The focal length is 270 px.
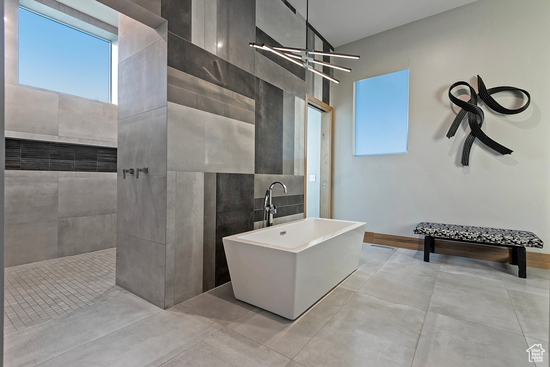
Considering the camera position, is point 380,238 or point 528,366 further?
point 380,238

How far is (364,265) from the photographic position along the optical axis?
3.17 metres

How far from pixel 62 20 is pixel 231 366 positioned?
473cm

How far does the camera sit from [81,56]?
3885 millimetres

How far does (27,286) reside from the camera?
248 centimetres

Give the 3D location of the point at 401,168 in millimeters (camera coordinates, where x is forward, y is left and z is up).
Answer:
(4012, -1860, 221)

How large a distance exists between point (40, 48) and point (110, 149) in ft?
4.77

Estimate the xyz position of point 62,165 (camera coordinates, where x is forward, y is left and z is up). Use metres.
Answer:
(3.46, 2.70, 0.23)

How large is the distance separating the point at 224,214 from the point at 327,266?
1019 mm

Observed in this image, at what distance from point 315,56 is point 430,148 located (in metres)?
2.13

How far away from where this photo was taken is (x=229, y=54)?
2547mm

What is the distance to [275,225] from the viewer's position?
2695 millimetres

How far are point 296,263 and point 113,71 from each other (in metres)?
4.13

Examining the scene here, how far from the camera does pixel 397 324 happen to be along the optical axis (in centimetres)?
186

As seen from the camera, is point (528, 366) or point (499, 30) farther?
point (499, 30)

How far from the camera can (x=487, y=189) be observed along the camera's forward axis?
133 inches

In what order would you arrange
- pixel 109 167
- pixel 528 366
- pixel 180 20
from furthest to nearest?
pixel 109 167, pixel 180 20, pixel 528 366

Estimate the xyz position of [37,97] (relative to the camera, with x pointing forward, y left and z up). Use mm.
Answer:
(3209, 2790, 1011)

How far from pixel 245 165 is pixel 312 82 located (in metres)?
1.98

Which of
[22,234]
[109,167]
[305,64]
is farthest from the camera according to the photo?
[109,167]

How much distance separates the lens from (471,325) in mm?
1863

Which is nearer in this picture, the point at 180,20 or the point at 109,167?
the point at 180,20

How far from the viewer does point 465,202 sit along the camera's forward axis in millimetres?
3531
